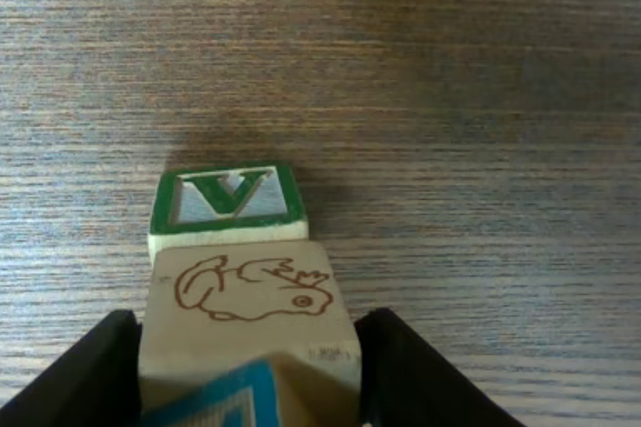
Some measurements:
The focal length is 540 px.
How far apart are the jaw tips and the cream cube at pixel (247, 311)?
0.014 metres
